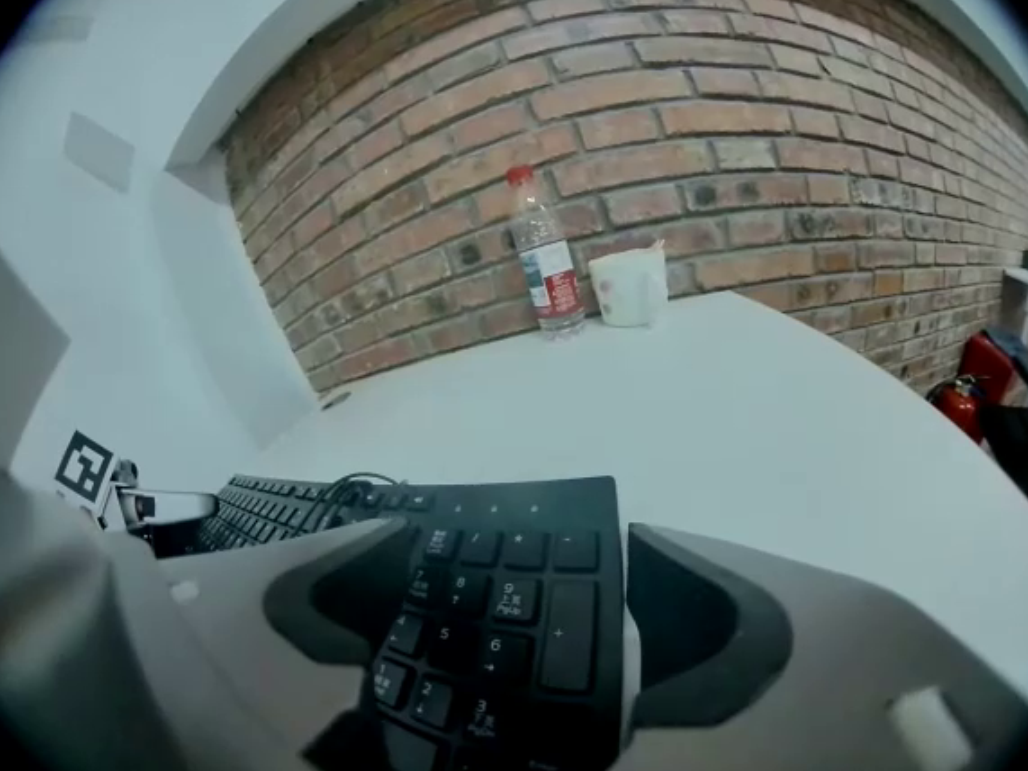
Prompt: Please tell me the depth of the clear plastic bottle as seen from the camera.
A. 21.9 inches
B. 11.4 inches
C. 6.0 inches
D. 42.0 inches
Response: B. 11.4 inches

